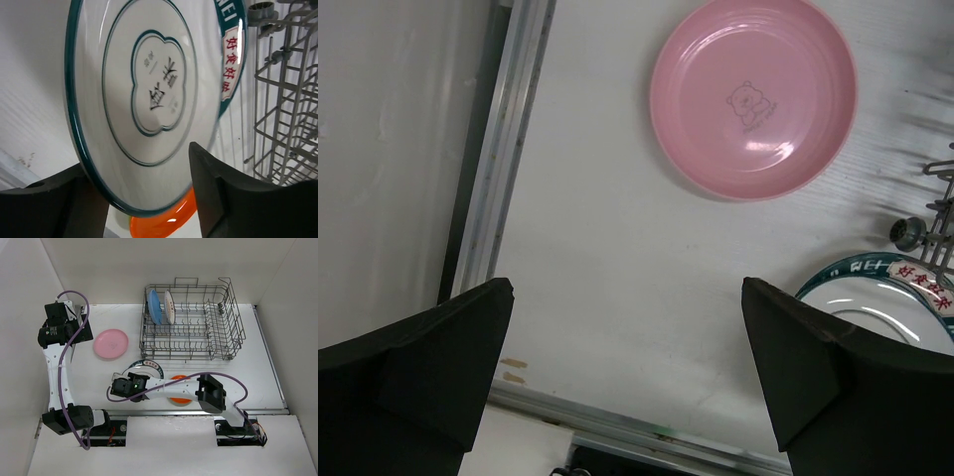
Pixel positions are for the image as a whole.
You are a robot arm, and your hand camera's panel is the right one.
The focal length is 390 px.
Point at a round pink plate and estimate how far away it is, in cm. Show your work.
Position in the image: (753, 97)
Endpoints: (651, 99), (855, 99)
Apparent size = 855 − 651 = 204 px
True size ≈ 19.9 cm
Depth = focal length × true size / apparent size = 390 × 19.9 / 204 = 38.0 cm
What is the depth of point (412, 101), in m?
0.351
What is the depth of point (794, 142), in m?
0.396
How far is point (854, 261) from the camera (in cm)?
40.7
